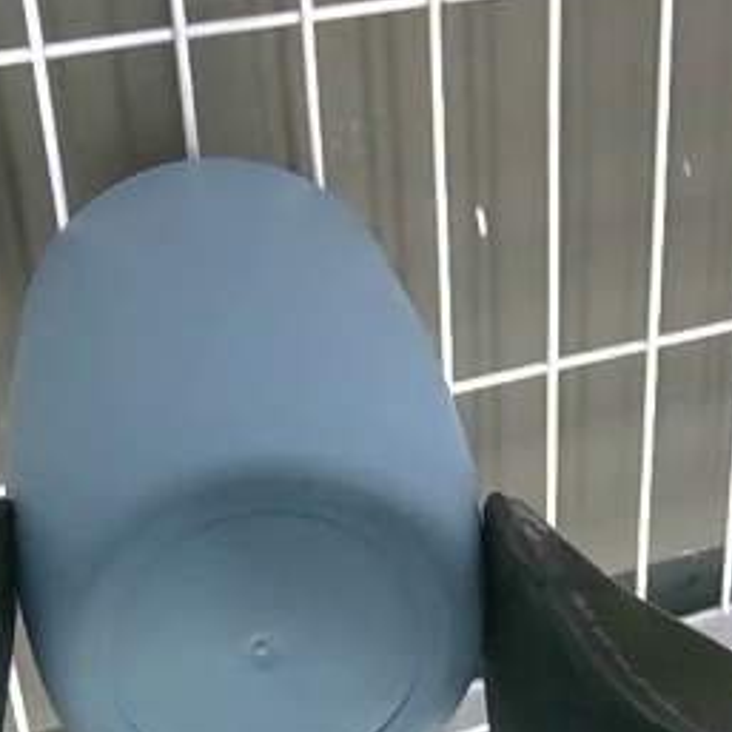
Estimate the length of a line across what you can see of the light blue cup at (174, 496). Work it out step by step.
Physical span ≈ 5.6 cm
Endpoints: (14, 513), (470, 465)
Span in pixels = √((470 - 14)² + (513 - 465)²) = 459 px
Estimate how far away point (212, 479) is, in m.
0.12
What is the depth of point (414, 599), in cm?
12.6
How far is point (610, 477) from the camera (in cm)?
32.6
